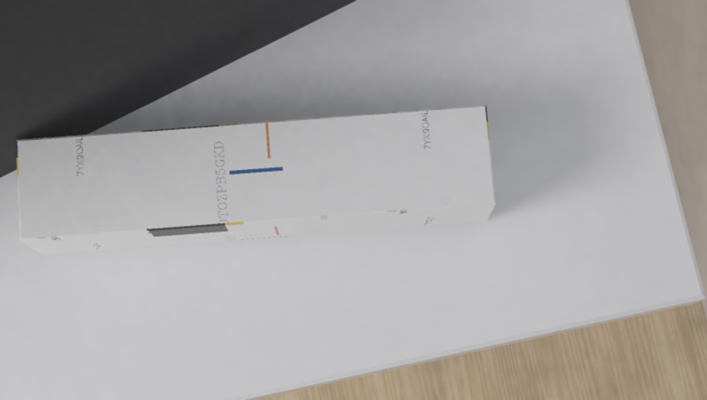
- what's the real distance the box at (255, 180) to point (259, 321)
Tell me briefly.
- Close to 7.0 cm.
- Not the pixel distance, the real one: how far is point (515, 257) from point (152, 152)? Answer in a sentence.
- That's roughly 16.5 cm.
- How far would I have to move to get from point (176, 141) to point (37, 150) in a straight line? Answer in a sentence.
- It comes to 5.8 cm.
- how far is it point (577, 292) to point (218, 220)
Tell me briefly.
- Approximately 16.2 cm.
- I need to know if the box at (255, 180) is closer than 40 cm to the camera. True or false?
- false
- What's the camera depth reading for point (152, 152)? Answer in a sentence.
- The depth is 58.9 cm.
